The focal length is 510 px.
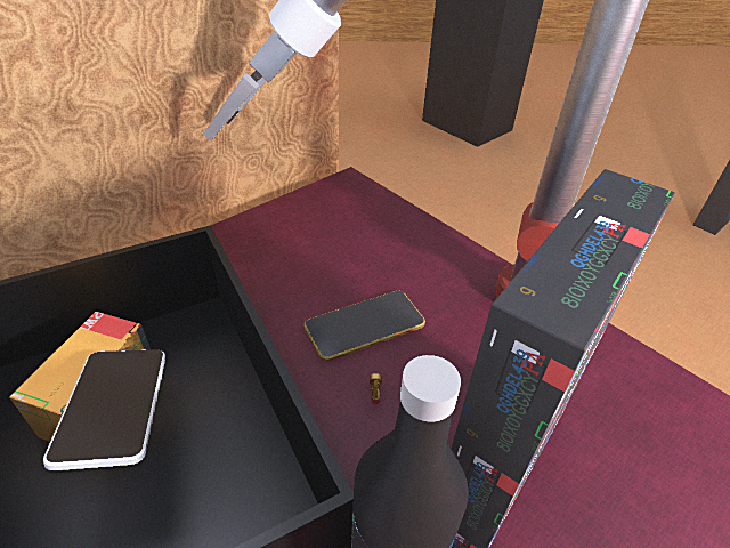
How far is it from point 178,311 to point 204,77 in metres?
0.356

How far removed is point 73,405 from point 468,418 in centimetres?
35.4

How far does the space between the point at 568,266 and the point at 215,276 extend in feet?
1.655

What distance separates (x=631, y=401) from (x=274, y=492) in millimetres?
433

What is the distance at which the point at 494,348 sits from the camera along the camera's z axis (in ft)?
1.020

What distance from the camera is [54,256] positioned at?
0.755 meters

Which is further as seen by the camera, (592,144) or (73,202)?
(73,202)

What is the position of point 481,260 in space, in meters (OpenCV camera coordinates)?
(0.186, -0.021, 0.809)

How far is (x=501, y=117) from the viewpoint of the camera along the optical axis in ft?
7.945

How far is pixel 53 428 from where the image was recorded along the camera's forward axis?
0.521m

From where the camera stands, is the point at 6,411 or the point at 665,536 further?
the point at 6,411

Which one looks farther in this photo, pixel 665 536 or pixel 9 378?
pixel 9 378

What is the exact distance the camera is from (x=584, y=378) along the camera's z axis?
64.2 cm

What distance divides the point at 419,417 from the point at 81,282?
19.92 inches

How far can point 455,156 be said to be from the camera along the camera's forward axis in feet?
7.692

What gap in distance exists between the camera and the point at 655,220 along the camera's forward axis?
0.362m

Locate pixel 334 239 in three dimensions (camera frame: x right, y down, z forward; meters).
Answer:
(-0.050, -0.057, 0.839)

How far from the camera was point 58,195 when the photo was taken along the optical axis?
0.715 m

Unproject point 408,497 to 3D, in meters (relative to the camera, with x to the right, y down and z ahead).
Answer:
(0.026, 0.132, 0.301)

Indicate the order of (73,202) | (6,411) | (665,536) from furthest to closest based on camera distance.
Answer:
(73,202)
(6,411)
(665,536)

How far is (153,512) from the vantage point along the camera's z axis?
499 millimetres

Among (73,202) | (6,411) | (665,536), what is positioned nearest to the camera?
(665,536)

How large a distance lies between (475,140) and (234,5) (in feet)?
6.006
